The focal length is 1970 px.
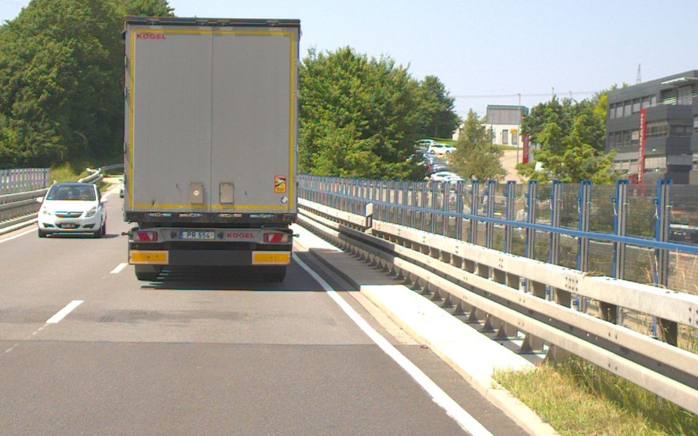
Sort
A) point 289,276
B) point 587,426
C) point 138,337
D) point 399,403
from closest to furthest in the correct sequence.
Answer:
point 587,426 → point 399,403 → point 138,337 → point 289,276

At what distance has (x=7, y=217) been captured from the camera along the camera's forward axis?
58302 mm

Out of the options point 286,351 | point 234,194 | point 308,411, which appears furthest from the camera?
point 234,194

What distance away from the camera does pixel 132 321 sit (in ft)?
74.1

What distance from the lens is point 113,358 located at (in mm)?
17569

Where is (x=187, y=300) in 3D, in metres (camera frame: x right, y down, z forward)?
(-2.16, 1.10, 26.34)

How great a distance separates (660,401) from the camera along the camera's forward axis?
12.7 m

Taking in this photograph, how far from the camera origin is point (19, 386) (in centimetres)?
1505

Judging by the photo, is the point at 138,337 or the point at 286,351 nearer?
the point at 286,351

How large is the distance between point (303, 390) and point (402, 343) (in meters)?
4.64

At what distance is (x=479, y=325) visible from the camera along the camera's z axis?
21488mm

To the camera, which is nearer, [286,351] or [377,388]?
[377,388]

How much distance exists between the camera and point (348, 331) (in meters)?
21.5

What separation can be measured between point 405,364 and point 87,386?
3.42 m

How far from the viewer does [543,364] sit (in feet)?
55.8

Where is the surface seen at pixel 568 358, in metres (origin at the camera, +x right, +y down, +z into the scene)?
(1.80, 1.15, 16.19)

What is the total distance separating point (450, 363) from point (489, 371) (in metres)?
1.58

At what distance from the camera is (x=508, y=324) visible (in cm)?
2046

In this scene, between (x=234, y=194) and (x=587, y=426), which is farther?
(x=234, y=194)

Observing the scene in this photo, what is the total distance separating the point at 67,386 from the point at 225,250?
14908 millimetres

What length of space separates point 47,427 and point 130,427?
539mm

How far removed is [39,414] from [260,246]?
1640cm

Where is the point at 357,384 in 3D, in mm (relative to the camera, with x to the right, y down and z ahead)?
(68, 1314, 15635)
